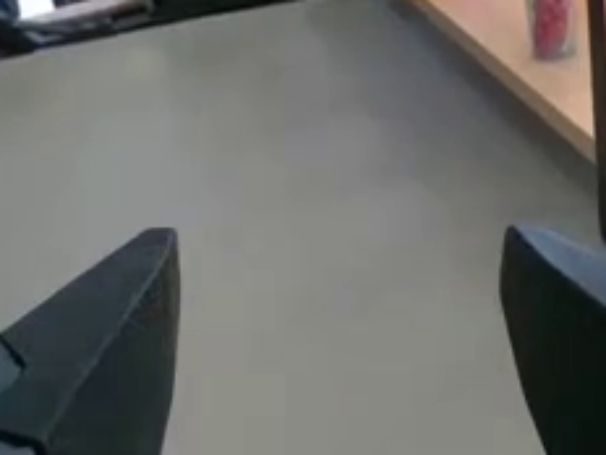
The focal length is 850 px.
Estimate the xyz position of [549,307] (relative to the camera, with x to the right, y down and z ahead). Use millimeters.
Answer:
(28, 9, 98)

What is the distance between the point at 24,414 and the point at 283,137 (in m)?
0.439

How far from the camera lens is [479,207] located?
39.5cm

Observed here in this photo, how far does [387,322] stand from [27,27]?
508mm

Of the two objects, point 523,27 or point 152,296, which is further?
point 523,27

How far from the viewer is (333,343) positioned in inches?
13.31

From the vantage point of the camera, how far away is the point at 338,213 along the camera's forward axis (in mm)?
416

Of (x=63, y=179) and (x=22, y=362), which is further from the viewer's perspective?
(x=63, y=179)

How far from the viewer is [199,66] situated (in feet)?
2.006

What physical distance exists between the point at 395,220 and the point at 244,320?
0.089 m

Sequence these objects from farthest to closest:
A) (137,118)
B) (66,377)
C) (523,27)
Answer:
(137,118) > (523,27) > (66,377)

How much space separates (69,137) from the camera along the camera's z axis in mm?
551

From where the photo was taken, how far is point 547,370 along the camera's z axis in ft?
0.325

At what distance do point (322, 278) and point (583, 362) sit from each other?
0.284 meters

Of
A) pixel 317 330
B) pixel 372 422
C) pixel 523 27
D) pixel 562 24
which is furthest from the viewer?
pixel 523 27

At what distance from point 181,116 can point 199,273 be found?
0.179 metres

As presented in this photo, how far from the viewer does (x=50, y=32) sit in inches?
28.01

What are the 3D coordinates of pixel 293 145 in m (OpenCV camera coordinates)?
(-0.006, -0.048, 0.483)

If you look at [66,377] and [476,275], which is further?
[476,275]

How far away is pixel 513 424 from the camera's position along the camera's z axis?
11.16 inches

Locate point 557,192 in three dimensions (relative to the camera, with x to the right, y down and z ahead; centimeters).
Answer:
(11.7, -1.7, 39.5)

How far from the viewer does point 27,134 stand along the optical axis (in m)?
0.569
